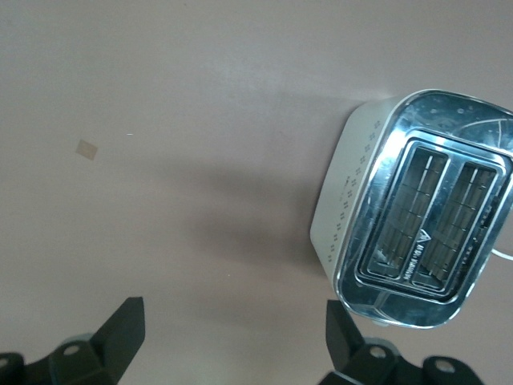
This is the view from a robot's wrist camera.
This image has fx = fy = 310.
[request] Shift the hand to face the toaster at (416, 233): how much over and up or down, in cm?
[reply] Shift it 17.6 cm right and 0.1 cm up.
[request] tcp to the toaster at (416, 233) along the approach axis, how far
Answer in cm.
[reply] Roughly 15.6 cm.
